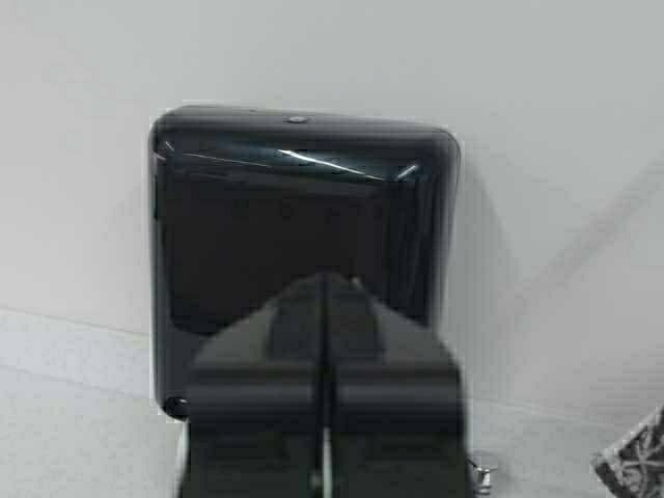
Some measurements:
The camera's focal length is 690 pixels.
<question>Judging from the image, how far is the spot at pixel column 351, row 265 from the spot at pixel column 84, row 400, in millimeters?</question>
<answer>Roughly 509 mm</answer>
<question>What's the z-distance of the spot at pixel column 52, row 53 from the camera, in millimeters?</question>
<answer>Roughly 840 mm</answer>
<question>The spot at pixel column 107, row 243 or the spot at pixel column 466, row 148, which one's closer?</question>
<answer>The spot at pixel column 466, row 148</answer>
<question>Now find how far the spot at pixel column 466, row 148 is from the spot at pixel column 62, row 158. Measure in millimeters.</question>
<answer>Roughly 510 mm</answer>
<question>How far is the spot at pixel column 52, row 53 located from the spot at pixel column 113, row 240, in millimeters?</question>
<answer>Roughly 240 mm</answer>
<question>How far does the camera sit from the spot at pixel column 351, row 265, in millimeters?</question>
<answer>Roughly 629 mm</answer>
<question>How far back from the lens is the spot at pixel column 84, row 400, in millimeters?</question>
<answer>Roughly 941 mm</answer>
